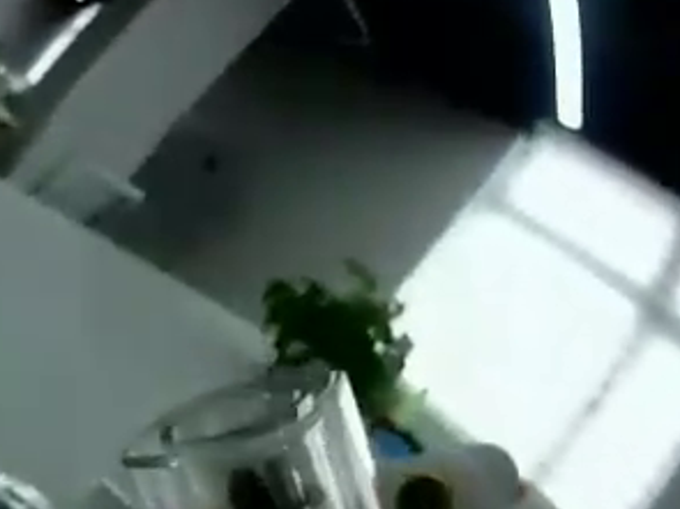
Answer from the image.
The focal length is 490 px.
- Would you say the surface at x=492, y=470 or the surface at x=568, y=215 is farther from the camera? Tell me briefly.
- The surface at x=568, y=215, I'd say.
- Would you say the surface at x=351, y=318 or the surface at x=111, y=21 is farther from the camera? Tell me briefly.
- The surface at x=111, y=21, I'd say.
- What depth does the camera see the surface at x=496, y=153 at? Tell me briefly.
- Depth: 288 cm.
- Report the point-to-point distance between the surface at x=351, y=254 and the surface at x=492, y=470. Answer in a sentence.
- It's about 267 cm.
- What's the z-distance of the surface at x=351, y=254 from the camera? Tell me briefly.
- Maybe 289 cm.
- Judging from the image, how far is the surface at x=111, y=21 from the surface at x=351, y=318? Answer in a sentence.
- The distance is about 257 cm.
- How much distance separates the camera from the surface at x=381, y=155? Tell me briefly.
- About 311 cm from the camera.
